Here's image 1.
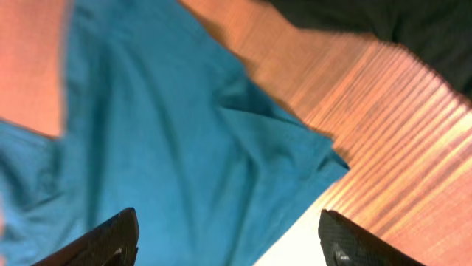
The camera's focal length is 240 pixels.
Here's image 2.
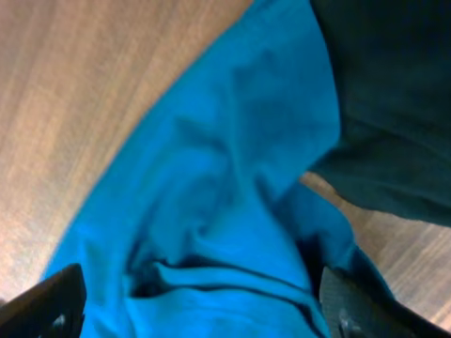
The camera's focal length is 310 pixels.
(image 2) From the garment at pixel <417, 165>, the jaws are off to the left as seen in the photo.
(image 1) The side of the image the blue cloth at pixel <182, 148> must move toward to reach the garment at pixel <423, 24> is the right.
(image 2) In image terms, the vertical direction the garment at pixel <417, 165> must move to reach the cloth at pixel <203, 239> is down.
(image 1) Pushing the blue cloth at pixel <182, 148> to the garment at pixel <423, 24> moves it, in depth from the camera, closer
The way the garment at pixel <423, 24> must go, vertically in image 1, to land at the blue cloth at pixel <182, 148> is down.
